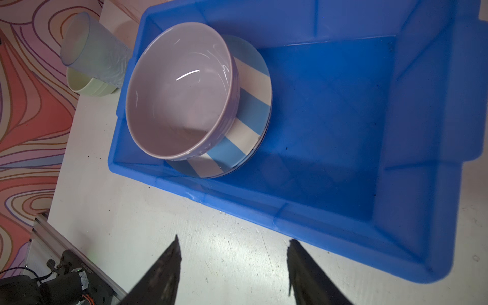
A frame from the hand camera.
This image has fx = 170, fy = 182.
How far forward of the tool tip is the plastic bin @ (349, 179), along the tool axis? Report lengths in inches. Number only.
4.2
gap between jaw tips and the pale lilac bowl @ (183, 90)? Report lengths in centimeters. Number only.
22.8
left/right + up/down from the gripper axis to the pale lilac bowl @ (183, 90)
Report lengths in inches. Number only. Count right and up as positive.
-2.9, 1.9
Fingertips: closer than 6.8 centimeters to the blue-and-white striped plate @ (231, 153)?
no
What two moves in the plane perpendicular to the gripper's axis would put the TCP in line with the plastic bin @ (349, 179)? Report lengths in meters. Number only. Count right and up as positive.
0.143, -0.034
